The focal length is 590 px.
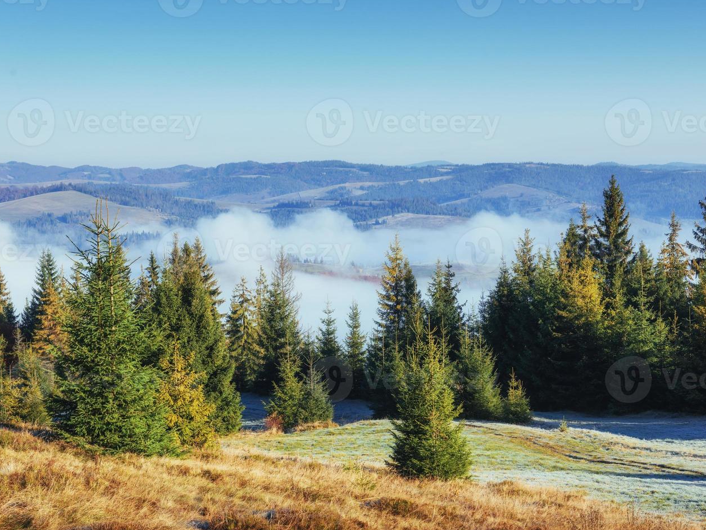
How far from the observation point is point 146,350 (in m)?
18.3

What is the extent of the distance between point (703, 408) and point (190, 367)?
37.1 meters

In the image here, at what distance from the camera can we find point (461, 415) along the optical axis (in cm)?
4203

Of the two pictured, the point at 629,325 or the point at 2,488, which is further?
the point at 629,325

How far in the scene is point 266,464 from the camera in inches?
796

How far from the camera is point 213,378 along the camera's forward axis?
3587 centimetres

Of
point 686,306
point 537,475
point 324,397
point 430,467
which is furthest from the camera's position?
point 686,306

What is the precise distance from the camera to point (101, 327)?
1683cm

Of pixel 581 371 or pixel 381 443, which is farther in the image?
pixel 581 371

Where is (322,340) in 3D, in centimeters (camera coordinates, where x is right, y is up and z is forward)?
(-338, -829, 6487)

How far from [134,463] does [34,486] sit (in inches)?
159

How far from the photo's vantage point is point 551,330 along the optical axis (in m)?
51.8

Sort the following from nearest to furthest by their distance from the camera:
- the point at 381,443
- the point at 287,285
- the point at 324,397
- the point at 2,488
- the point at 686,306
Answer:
the point at 2,488
the point at 381,443
the point at 324,397
the point at 686,306
the point at 287,285

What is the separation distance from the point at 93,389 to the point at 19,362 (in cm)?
4225

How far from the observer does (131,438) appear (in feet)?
55.3

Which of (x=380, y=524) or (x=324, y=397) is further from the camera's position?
(x=324, y=397)

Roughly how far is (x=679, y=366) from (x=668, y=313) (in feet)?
43.9

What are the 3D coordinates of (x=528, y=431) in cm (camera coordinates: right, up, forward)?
(1052, -1002, 3508)

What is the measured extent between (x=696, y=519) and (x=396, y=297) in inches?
1921

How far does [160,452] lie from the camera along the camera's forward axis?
18.4m

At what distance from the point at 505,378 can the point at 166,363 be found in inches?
1609

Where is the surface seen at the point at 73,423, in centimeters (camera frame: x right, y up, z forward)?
(-775, -440, 1654)

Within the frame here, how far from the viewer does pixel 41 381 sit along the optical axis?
4557 cm
